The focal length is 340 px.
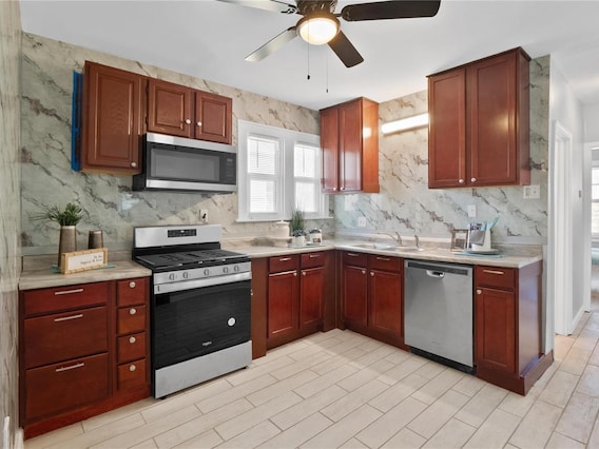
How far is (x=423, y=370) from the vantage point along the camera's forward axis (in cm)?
277

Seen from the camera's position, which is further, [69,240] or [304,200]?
[304,200]

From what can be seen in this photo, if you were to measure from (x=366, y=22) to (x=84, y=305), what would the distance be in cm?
264

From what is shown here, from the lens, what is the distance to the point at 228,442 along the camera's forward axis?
196 cm

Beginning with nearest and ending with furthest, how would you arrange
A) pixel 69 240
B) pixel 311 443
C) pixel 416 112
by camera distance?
pixel 311 443 < pixel 69 240 < pixel 416 112

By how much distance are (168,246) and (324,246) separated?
157 cm

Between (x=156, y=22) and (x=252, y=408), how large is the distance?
108 inches

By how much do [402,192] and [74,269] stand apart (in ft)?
10.6

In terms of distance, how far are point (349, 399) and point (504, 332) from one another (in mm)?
1264

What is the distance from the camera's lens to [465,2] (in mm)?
2073

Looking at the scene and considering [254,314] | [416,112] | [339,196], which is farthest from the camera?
[339,196]

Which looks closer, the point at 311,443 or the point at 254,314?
the point at 311,443

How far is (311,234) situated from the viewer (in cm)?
401

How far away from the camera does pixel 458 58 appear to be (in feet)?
9.33

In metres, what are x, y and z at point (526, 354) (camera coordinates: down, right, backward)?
(0.99, 1.73, -2.49)

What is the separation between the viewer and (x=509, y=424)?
6.71 ft

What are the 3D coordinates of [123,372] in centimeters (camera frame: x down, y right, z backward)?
(100, -118, -230)

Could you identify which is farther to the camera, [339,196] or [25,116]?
[339,196]

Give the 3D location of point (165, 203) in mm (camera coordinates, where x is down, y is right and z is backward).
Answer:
(-191, -1242, -3152)

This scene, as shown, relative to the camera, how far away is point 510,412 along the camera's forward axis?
85.3 inches

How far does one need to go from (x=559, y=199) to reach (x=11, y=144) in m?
4.37

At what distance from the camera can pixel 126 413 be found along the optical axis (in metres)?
2.26

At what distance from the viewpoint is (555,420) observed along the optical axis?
2065 millimetres
